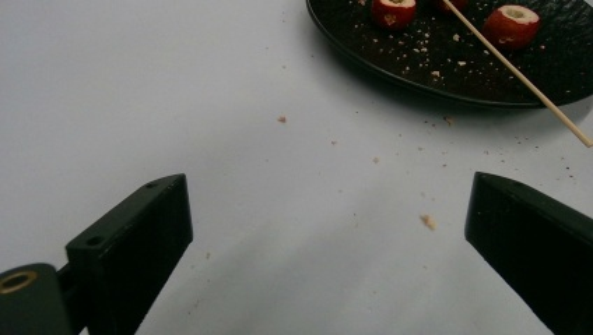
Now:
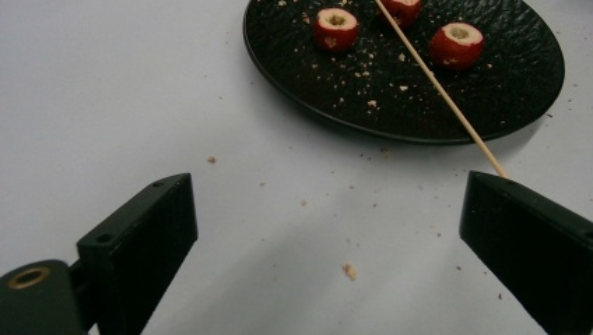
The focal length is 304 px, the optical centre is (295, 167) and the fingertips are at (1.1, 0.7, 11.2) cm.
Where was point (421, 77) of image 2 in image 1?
[477, 55]
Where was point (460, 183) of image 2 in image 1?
[525, 150]
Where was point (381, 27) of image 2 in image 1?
[432, 11]
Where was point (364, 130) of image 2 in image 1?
[435, 91]
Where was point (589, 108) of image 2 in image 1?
out of view
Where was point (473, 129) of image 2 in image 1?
[543, 94]
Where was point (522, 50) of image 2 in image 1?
[574, 34]
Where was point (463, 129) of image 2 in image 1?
[531, 95]
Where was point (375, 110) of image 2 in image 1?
[440, 79]
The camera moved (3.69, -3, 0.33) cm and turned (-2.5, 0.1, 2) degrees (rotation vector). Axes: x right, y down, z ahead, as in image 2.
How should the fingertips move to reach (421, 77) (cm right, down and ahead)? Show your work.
Match in image 1: (477, 55)
Lens distortion: small
With the camera's turn undone = (477, 55) rotated by (2.5, -0.1, -2) degrees = (475, 33)
Shift in x = 475 - 421 = 54 px
Pixels from centre = 475 - 295 = 180 px
Depth = (focal length · move right - pixels from centre · move ahead) / shift = (304 · 3.69 - 180 · 0.33) / 54 = (1121.76 - 59.4) / 54 = 1062.36 / 54 = 19.7 cm
Right of the camera = (x - centre x) · depth / focal length = (421 - 295) · 19.7 / 304 = 8.2 cm
Down from the camera = (y - centre y) · depth / focal length = (77 - 167) · 19.7 / 304 = -5.8 cm
From the fingertips = (right, down, depth) - fingertips = (8.2, -5.8, 19.7) - (1.1, 0.7, 11.2) = (7.1, -6.5, 8.5) cm
If I closed now, would that point be between the fingertips? no
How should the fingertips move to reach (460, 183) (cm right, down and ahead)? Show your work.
Match in image 1: (525, 150)
Lens distortion: small
With the camera's turn undone = (525, 150) rotated by (2.5, -0.1, -2) degrees = (524, 129)
Shift in x = 524 - 460 = 64 px
Pixels from centre = 524 - 295 = 229 px
Depth = (focal length · move right - pixels from centre · move ahead) / shift = (304 · 3.69 - 229 · 0.33) / 64 = (1121.76 - 75.57) / 64 = 1046.19 / 64 = 16.3 cm
Right of the camera = (x - centre x) · depth / focal length = (460 - 295) · 16.3 / 304 = 8.8 cm
Down from the camera = (y - centre y) · depth / focal length = (183 - 167) · 16.3 / 304 = 0.9 cm
From the fingertips = (right, down, depth) - fingertips = (8.8, 0.9, 16.3) - (1.1, 0.7, 11.2) = (7.7, 0.2, 5.1) cm
If I closed now, would that point be between the fingertips? no
